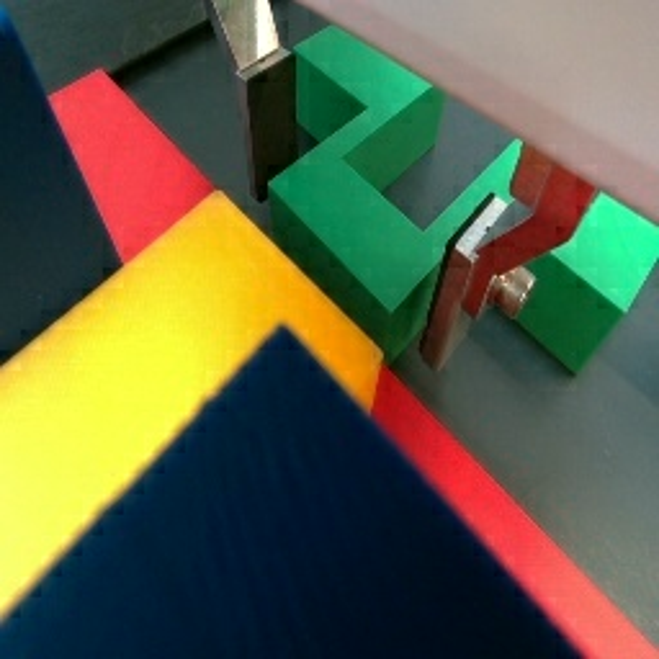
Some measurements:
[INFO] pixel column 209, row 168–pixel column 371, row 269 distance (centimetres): 10.7
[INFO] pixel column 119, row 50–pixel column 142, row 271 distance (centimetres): 21.1
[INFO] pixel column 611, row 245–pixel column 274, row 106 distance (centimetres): 12.3
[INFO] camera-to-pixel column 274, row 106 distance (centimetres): 14.3
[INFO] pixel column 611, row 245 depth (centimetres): 13.8
